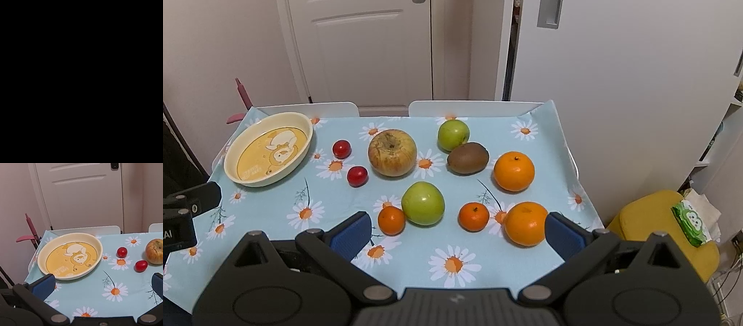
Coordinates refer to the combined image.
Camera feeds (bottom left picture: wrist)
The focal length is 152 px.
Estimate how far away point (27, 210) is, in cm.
120.7
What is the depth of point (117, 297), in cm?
34.9
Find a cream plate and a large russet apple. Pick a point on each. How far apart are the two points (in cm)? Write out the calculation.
Cream plate: at (42, 260), depth ≈ 44.6 cm
Large russet apple: at (157, 251), depth ≈ 38.7 cm
Difference in the image plane ≈ 33.9 cm
Depth difference = 44.6 - 38.7 = 5.9 cm
Total distance = sqrt(difference in the image plane^2 + depth difference^2) = sqrt(33.9^2 + 5.9^2) = 34.4 cm
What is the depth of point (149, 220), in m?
1.24
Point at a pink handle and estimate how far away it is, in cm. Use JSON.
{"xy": [31, 226], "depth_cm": 64.9}
